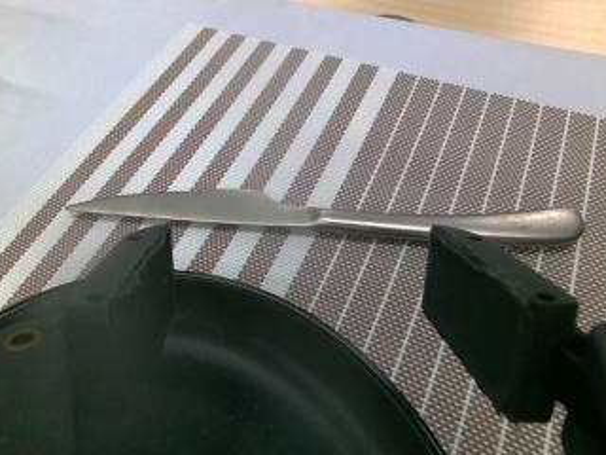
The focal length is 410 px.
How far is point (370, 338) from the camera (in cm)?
15.8
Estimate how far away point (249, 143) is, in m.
0.22
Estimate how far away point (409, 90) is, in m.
0.23
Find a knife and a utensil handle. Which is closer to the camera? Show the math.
Knife: at (241, 207), depth ≈ 19.6 cm
Utensil handle: at (550, 226), depth ≈ 17.0 cm
Compare the depths: 17.0 < 19.6
Closer to the camera: utensil handle
